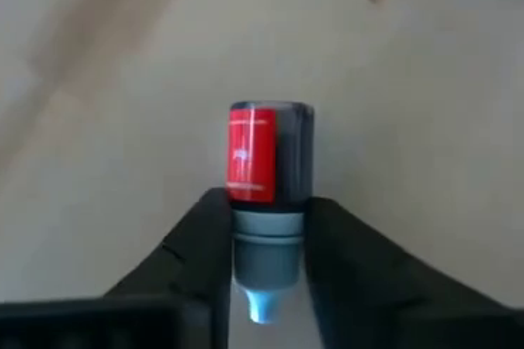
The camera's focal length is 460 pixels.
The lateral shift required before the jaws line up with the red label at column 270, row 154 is 0.1 in left.
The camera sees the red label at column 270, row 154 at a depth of 3.7 in.
